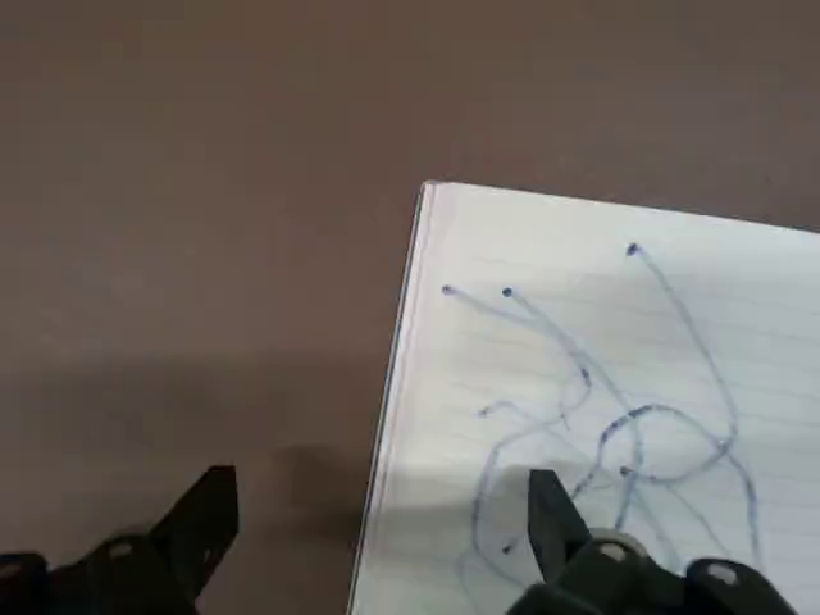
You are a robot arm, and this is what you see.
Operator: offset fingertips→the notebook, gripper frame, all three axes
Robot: Right 73 millimeters / up 41 millimeters / forward 1 millimeter.
